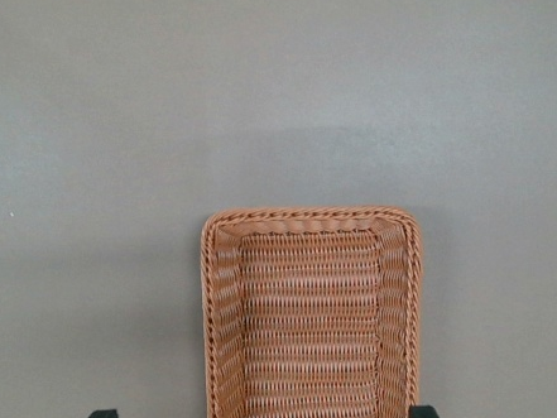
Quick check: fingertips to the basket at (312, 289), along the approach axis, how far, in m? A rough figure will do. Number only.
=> 0.43
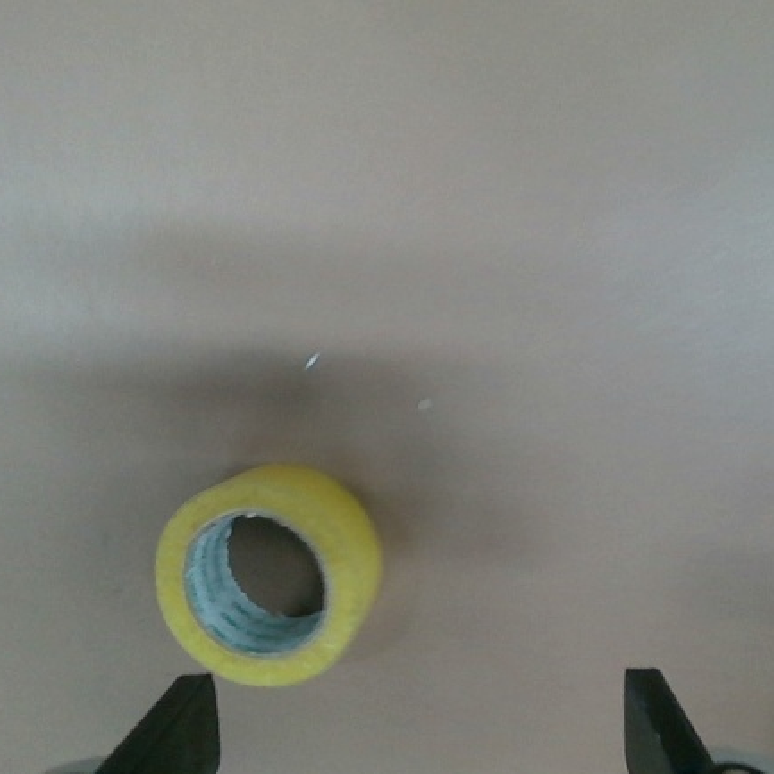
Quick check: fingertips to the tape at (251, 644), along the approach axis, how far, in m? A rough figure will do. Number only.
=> 0.18
